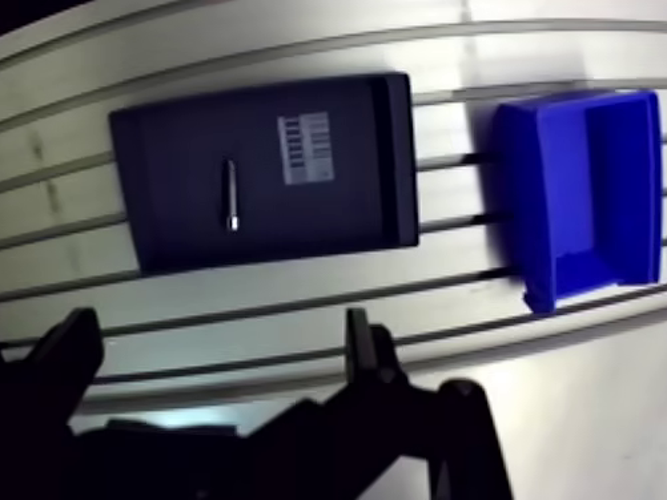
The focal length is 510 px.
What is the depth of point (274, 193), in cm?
37.5
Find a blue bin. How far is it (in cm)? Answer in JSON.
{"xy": [575, 141], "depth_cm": 36.3}
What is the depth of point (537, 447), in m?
0.471
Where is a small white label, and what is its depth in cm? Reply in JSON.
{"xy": [305, 142], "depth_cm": 36.0}
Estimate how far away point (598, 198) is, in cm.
37.9
